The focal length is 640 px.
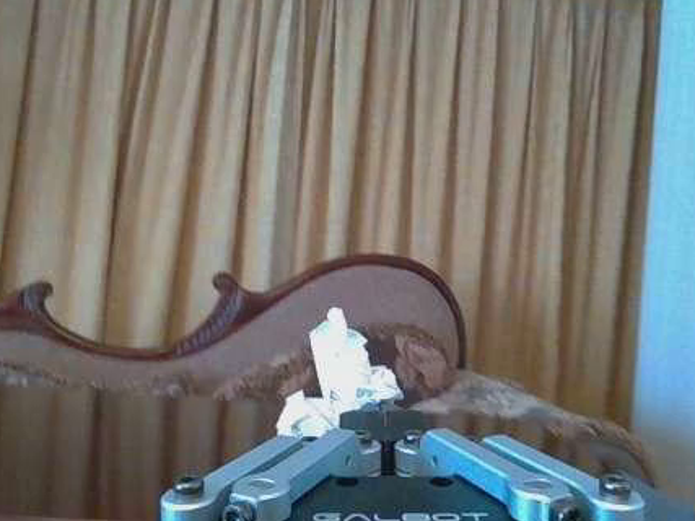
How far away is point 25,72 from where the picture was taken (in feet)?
8.07

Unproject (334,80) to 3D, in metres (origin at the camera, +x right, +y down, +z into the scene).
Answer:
(-0.052, -0.740, 2.638)

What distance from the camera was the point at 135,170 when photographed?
2.52 m

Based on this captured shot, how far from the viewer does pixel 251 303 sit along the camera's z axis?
2.06 meters

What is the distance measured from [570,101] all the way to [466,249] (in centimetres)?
80.3

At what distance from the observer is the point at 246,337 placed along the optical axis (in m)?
2.01

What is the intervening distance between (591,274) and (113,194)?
2029 mm

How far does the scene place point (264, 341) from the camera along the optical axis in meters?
1.99

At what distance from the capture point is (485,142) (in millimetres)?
2722

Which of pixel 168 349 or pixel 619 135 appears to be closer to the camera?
pixel 168 349

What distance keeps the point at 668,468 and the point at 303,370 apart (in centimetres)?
128.2

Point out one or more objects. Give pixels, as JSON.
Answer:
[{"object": "crumpled white paper wad", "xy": [340, 376]}]

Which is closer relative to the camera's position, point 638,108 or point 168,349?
point 168,349

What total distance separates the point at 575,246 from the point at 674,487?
1.10 metres

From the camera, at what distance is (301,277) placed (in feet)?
6.80

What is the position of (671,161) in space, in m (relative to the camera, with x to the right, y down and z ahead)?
(1.154, -0.350, 2.261)

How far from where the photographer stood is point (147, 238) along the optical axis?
2.51 metres

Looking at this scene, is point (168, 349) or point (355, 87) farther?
point (355, 87)
